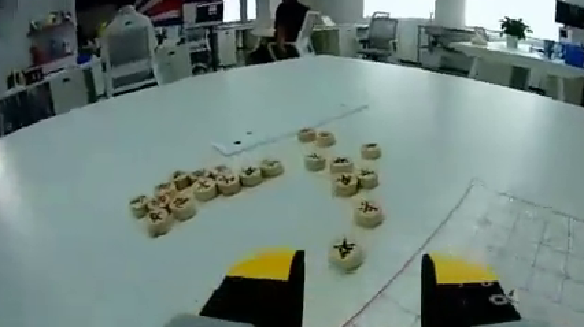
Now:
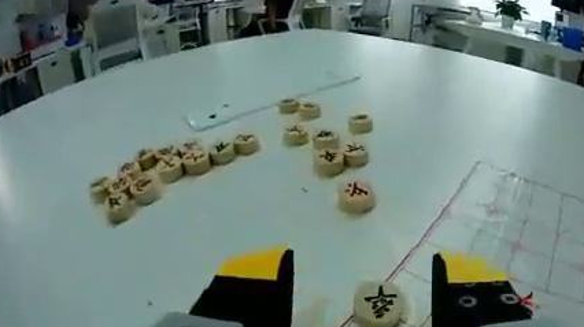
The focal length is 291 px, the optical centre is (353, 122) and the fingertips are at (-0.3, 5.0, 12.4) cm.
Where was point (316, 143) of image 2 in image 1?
[333, 168]
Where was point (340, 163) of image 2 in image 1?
[354, 186]
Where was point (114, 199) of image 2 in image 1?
[155, 214]
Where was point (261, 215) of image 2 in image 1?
[288, 229]
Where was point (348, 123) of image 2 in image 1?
[361, 151]
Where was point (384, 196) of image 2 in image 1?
[391, 212]
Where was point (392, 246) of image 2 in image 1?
[397, 253]
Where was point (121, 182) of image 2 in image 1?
[160, 200]
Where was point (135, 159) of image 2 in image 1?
[170, 180]
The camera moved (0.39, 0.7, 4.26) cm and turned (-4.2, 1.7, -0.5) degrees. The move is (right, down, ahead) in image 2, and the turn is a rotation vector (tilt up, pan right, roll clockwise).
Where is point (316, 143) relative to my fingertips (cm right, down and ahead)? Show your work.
In image 1: (333, 168)
Lens distortion: small
With the camera's turn undone = (333, 168) rotated by (4.2, -1.7, 0.5) degrees = (324, 146)
Disparity in x = 324 − 316 = 8 px, too small to triangulate
Depth by eye ≈ 28.2 cm
Right of the camera = (x − centre x) × depth ÷ focal length = (316 − 353) × 28.2 ÷ 291 = -3.6 cm
Down from the camera = (y − centre y) × depth ÷ focal length = (143 − 122) × 28.2 ÷ 291 = 2.0 cm
Offset = (right, down, depth) − fingertips = (-3.6, 2.0, 28.2) − (-0.3, 5.0, 12.4) = (-3.3, -3.0, 15.8) cm
Would the fingertips close on that exact spot? no
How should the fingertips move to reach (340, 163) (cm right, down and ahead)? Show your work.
In image 1: (354, 186)
Lens distortion: small
With the camera's turn undone = (354, 186) rotated by (4.2, -1.7, 0.5) degrees = (345, 164)
Disparity in x = 345 − 340 = 5 px, too small to triangulate
Depth by eye ≈ 24.8 cm
Right of the camera = (x − centre x) × depth ÷ focal length = (340 − 353) × 24.8 ÷ 291 = -1.1 cm
Down from the camera = (y − centre y) × depth ÷ focal length = (163 − 122) × 24.8 ÷ 291 = 3.5 cm
Offset = (right, down, depth) − fingertips = (-1.1, 3.5, 24.8) − (-0.3, 5.0, 12.4) = (-0.8, -1.5, 12.4) cm
Would the fingertips close on that exact spot? no
